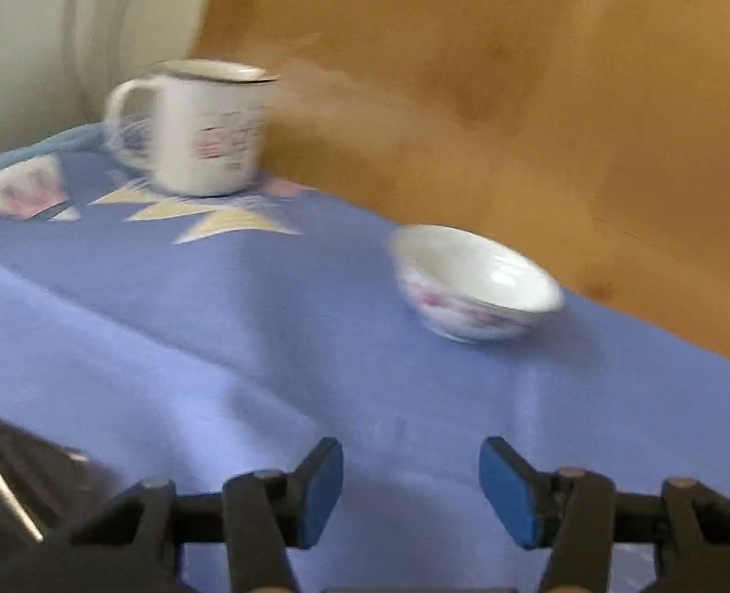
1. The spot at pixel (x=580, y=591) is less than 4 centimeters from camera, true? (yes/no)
no
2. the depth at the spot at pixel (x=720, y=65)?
31.2 centimeters
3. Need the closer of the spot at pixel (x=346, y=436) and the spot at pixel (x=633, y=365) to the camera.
the spot at pixel (x=346, y=436)
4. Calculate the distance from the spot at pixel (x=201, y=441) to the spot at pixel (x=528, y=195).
34.4 centimeters
